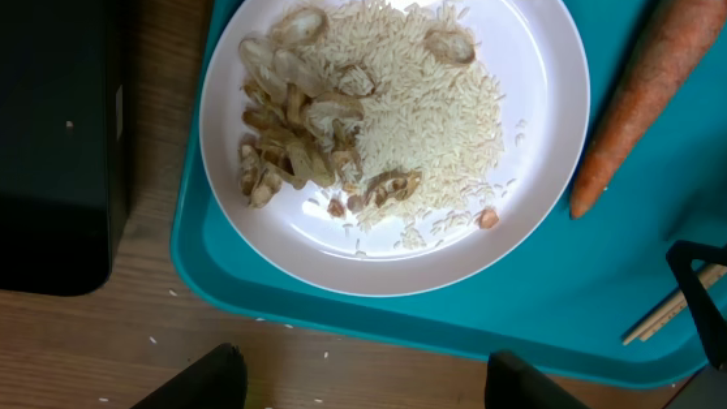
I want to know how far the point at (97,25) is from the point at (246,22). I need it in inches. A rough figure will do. 3 in
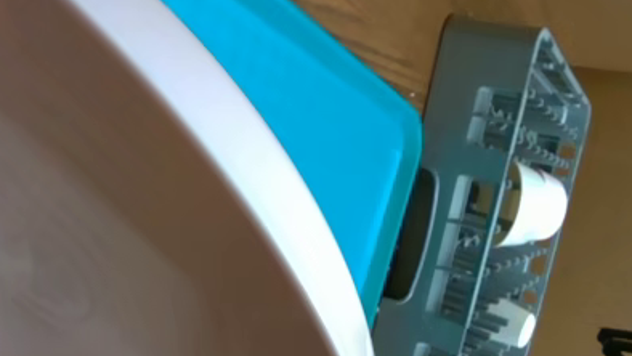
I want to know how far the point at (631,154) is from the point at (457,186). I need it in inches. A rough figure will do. 28 in
